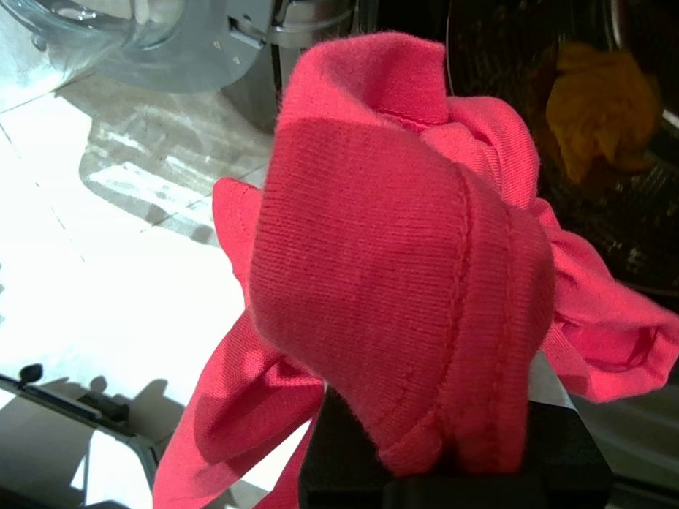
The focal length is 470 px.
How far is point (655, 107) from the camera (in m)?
0.70
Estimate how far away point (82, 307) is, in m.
0.81
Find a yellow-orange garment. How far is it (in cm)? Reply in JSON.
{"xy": [600, 102], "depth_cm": 70.8}
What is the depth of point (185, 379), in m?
0.81
